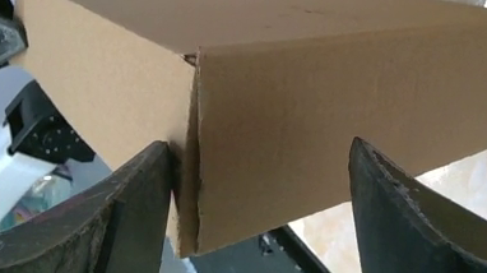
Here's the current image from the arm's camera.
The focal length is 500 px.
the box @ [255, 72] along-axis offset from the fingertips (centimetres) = 0.8
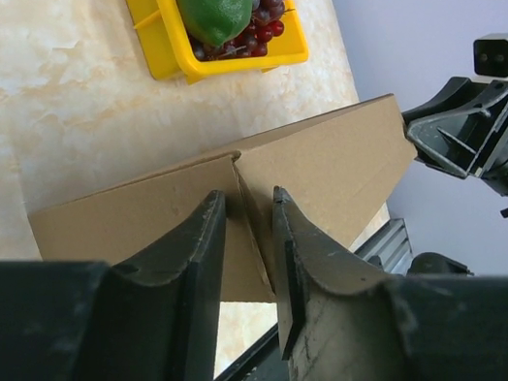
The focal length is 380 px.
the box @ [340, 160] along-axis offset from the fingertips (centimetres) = 5.3
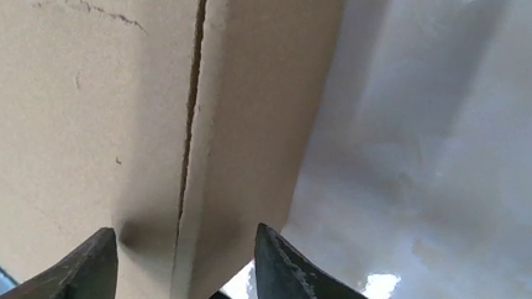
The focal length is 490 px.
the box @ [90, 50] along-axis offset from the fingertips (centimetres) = 2.2
